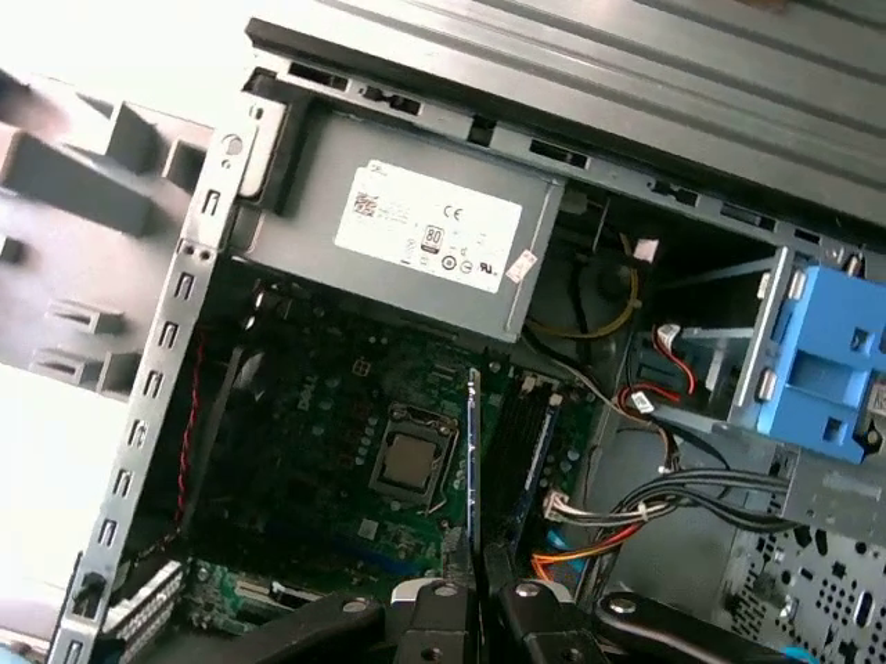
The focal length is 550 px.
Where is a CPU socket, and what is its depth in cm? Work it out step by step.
Location: (420, 439)
Edges: (402, 499), (426, 411)
Size in the image = √((426 - 402)² + (499 - 411)²) = 91 px
Physical size ≈ 6.4 cm
Distance = focal length × physical size / size in the image = 550 × 6.4 / 91 = 38.7 cm
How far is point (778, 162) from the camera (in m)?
0.24
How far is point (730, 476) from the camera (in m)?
0.32
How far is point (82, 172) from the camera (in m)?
0.32
